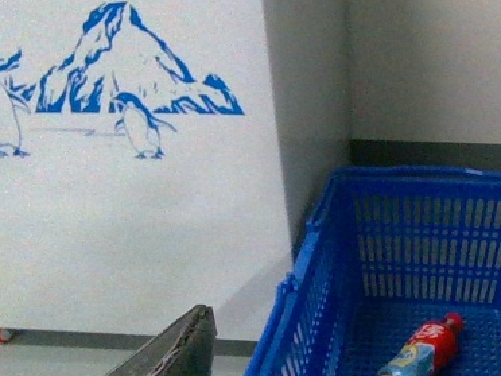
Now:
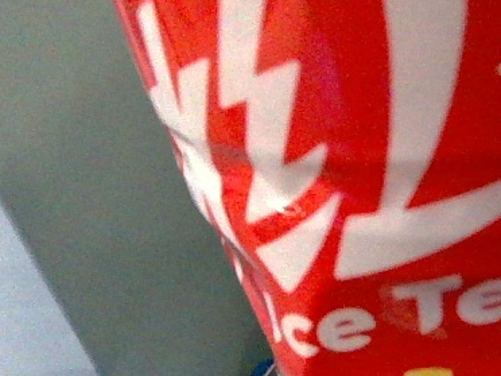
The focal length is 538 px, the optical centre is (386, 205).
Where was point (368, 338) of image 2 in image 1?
out of view
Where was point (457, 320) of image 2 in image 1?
out of view
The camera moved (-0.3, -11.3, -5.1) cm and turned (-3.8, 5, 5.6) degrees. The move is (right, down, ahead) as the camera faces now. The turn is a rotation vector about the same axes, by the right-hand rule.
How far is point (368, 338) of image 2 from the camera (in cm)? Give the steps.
Same point in image 1: out of view, so can't triangulate
Depth ≈ 6.1 cm
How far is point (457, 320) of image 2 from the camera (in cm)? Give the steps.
Same point in image 1: out of view, so can't triangulate
Depth ≈ 6.0 cm
